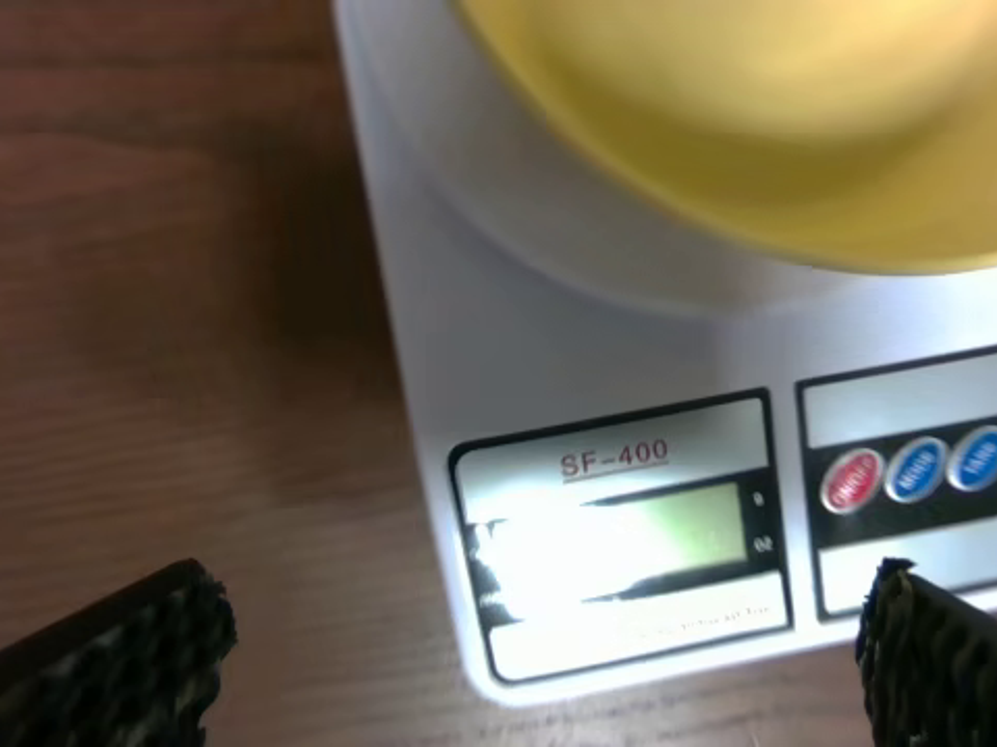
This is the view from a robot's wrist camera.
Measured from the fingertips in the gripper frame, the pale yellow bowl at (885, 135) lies 2 in to the right, 2 in up and 2 in forward.
